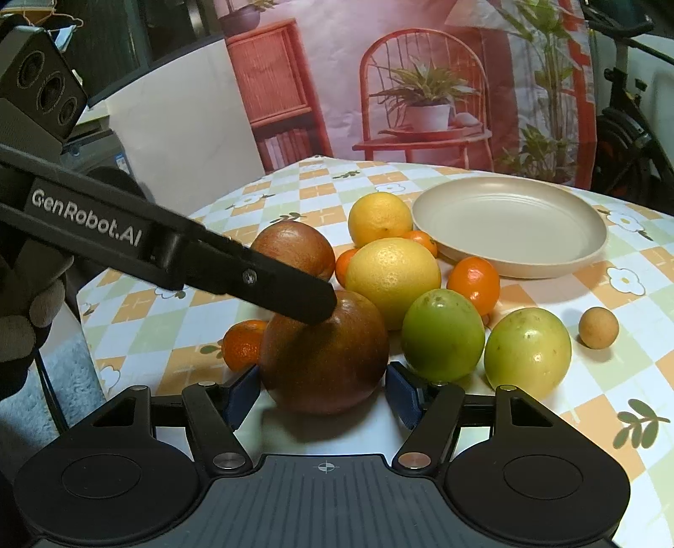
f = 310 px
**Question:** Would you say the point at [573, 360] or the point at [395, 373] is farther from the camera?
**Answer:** point at [573, 360]

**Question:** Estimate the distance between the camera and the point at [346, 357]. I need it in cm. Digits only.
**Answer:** 11.9

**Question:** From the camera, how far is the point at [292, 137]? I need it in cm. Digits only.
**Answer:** 83.6

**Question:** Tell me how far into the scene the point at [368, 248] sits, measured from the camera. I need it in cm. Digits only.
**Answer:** 19.2

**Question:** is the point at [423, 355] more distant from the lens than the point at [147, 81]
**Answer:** nope

